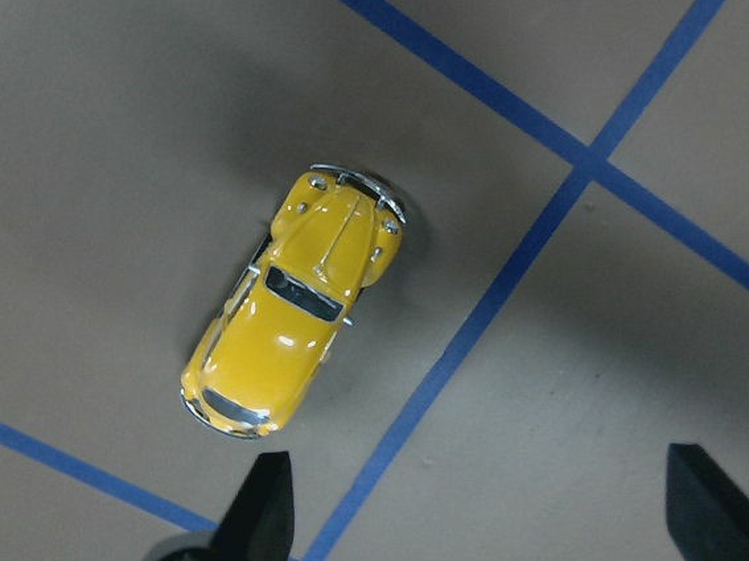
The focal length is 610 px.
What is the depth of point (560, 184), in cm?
26.2
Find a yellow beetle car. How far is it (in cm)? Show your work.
Pixel: (333, 240)
Edge pixels: (216, 429), (372, 175)
Size in the image = sqrt((372 - 216)^2 + (429 - 175)^2) = 298 px
Actual size ≈ 12.3 cm
Distance = focal length * actual size / size in the image = 610 * 12.3 / 298 = 25.2 cm
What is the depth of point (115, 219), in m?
0.250
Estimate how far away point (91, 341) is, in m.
0.262
